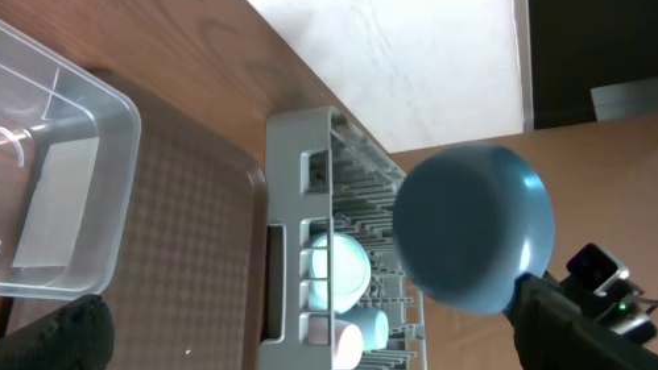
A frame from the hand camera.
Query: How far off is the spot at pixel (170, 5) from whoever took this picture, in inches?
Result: 18.5 in
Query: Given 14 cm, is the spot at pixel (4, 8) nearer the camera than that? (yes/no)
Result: no
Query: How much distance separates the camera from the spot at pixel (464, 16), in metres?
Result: 0.686 m
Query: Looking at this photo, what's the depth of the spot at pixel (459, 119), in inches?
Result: 40.5 in
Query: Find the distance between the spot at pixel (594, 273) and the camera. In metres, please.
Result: 0.462 m
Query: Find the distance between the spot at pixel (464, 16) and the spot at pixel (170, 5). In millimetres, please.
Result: 458 mm
